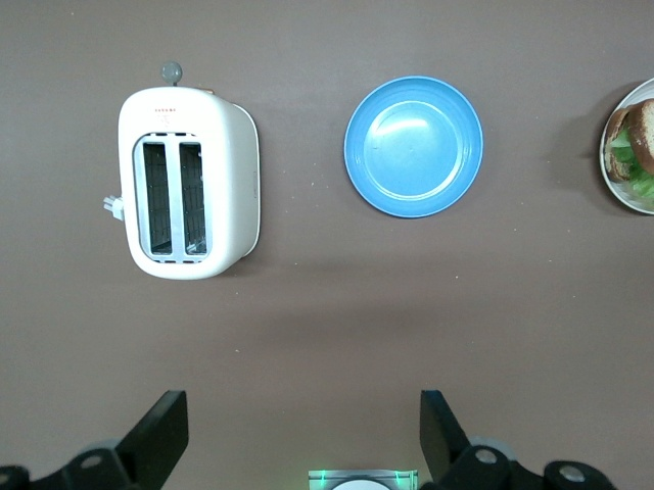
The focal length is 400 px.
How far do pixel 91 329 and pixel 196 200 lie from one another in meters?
0.351

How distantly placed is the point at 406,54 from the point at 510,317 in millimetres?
440

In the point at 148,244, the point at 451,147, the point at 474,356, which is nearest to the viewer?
the point at 148,244

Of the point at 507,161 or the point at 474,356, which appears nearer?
the point at 507,161

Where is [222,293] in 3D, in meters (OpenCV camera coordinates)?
(-0.177, 0.072, 0.646)

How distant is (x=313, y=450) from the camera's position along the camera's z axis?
70.0 centimetres

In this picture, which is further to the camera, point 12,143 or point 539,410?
point 539,410

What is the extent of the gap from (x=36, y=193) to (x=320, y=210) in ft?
1.473

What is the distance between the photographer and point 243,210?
1.660 ft

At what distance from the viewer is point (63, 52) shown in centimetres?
57.6

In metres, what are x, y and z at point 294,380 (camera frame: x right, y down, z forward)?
(-0.061, 0.223, 0.673)

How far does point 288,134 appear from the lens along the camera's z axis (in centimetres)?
59.2

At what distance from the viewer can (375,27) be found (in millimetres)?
560

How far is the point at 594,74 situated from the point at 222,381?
0.750m

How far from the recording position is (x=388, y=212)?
0.593 meters

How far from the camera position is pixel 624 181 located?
571 mm

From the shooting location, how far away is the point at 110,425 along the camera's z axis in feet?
2.299

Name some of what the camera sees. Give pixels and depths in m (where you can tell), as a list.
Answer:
- white toaster (189,183): 0.471 m
- empty blue plate (415,147): 0.585 m
- sandwich (642,132)
